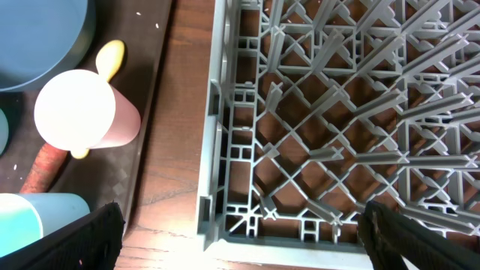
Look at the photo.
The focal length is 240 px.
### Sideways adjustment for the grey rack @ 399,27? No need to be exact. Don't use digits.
right eight inches

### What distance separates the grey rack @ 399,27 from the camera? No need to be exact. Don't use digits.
eleven inches

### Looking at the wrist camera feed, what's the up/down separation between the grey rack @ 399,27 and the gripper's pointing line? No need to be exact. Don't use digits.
up three inches

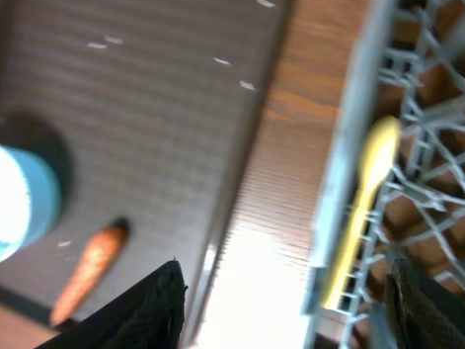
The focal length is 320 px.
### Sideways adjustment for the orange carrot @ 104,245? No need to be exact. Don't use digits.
left seven inches

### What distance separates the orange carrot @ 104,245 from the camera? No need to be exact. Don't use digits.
twelve inches

